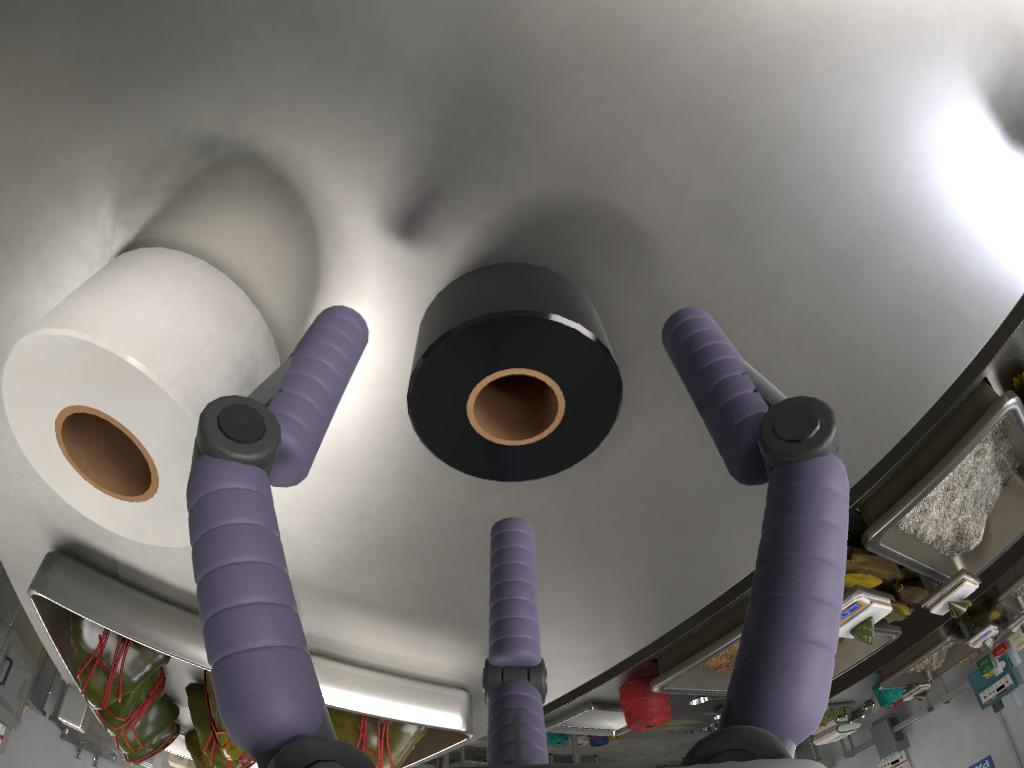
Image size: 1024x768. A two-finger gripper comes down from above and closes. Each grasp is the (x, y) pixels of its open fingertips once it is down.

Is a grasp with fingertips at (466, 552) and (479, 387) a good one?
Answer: No

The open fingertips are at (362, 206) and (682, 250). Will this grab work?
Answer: No

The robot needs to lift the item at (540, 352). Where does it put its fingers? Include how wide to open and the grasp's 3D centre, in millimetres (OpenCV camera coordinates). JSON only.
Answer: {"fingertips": [[383, 371], [643, 345]], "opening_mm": 77, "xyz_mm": [0, -7, 151]}

